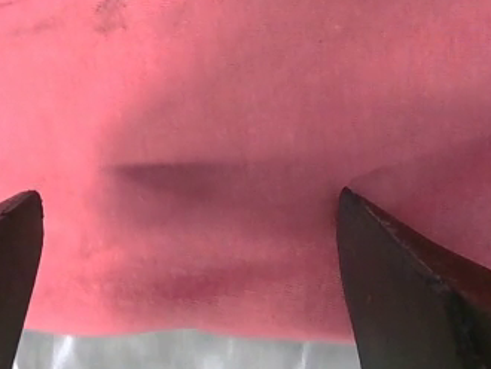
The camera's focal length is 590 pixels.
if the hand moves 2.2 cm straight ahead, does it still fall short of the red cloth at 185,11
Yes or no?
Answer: Yes
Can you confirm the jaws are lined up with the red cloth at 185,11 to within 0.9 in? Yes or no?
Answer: No
